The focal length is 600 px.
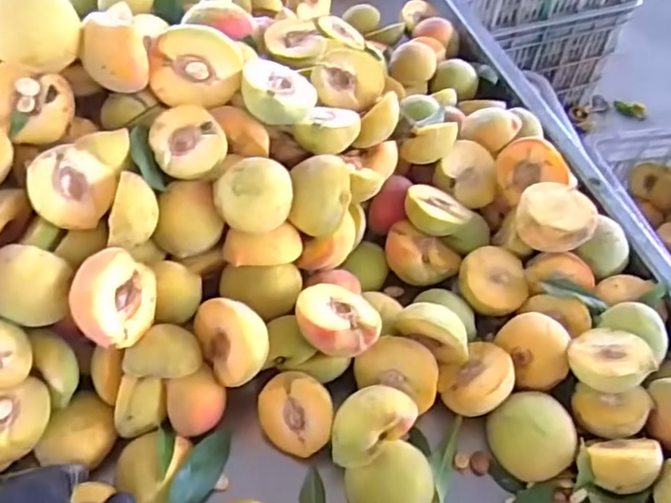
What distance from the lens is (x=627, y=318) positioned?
0.496 meters

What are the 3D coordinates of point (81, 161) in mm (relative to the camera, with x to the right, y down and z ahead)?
(-180, -64, 428)

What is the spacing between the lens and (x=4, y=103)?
0.437m

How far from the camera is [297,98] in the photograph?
1.602 ft

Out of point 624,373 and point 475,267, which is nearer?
point 624,373

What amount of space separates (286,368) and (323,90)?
24.8cm

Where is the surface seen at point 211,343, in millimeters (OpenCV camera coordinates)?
(-93, 69, 451)

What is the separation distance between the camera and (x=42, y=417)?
418mm

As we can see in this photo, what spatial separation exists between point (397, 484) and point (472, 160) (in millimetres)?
324

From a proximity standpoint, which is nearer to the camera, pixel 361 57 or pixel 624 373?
pixel 624 373

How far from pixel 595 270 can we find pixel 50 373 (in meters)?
0.459

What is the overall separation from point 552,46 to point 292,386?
3.412ft

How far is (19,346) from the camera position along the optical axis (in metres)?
0.407

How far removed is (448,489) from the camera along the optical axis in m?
0.447

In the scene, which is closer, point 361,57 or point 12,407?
point 12,407

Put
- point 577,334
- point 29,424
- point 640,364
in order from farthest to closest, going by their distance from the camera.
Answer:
1. point 577,334
2. point 640,364
3. point 29,424

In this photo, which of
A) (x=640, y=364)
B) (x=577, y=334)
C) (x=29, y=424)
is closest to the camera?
(x=29, y=424)

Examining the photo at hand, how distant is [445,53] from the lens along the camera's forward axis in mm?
775

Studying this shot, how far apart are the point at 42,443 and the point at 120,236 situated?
0.162m

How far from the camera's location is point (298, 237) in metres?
0.490

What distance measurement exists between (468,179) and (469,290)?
127 mm

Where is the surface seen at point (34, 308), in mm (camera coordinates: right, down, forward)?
(-200, 38, 400)

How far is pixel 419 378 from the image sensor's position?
462 millimetres
